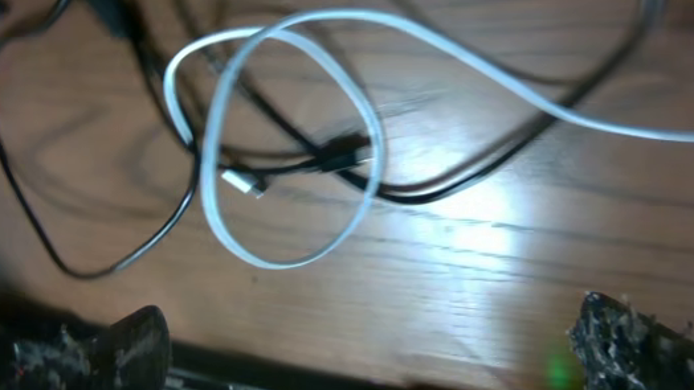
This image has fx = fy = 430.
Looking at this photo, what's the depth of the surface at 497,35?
0.159 meters
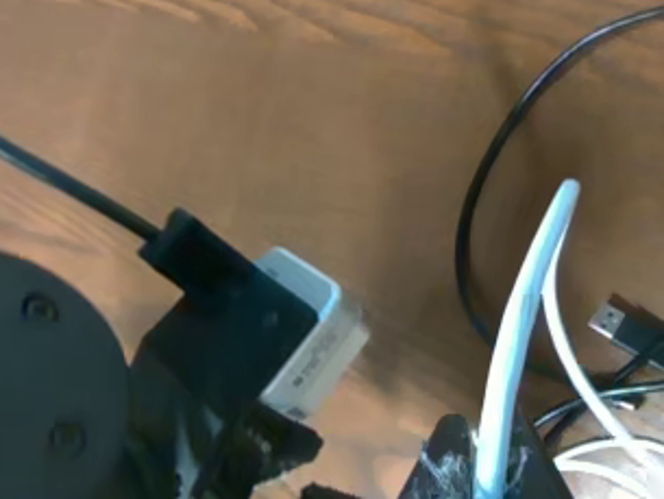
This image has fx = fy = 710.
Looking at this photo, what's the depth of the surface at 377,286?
0.385 meters
